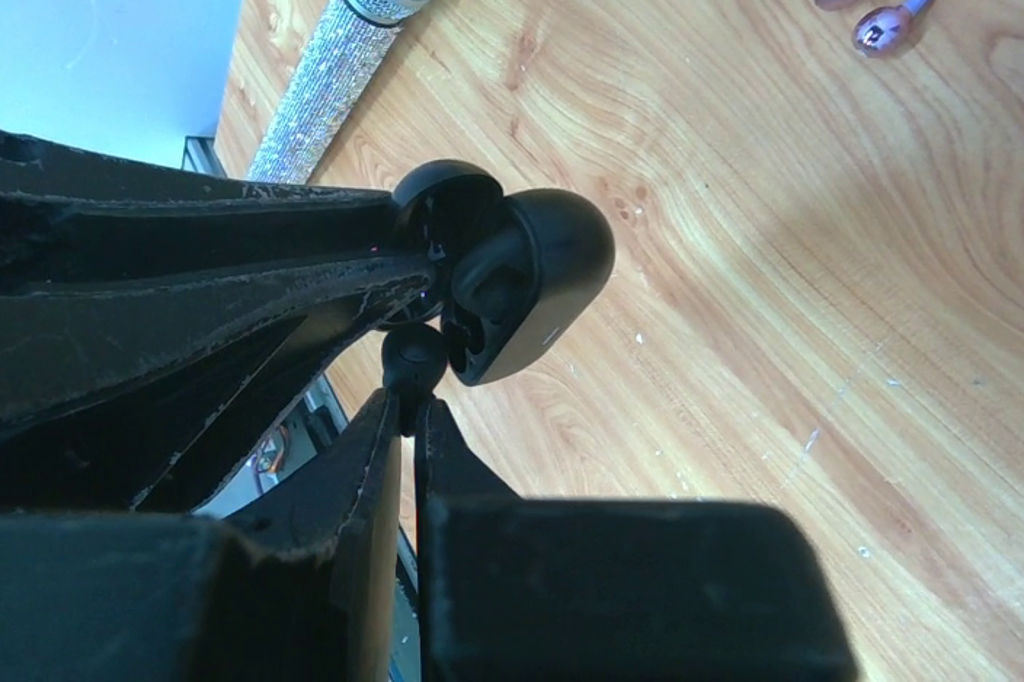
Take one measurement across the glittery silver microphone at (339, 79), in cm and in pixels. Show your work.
Real size ≈ 3.8 cm
Opposite edges: (303, 55), (360, 94)
Size in the image = √((360 − 303)² + (94 − 55)²) = 69 px
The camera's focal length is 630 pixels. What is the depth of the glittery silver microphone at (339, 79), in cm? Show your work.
Depth = focal length × real size ÷ size in the image = 630 × 3.8 ÷ 69 = 34.7 cm
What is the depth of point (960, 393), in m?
0.174
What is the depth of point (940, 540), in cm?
18.2
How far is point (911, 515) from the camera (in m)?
0.187
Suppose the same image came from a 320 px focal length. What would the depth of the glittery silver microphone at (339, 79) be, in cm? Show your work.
Depth = focal length × real size ÷ size in the image = 320 × 3.8 ÷ 69 = 17.6 cm
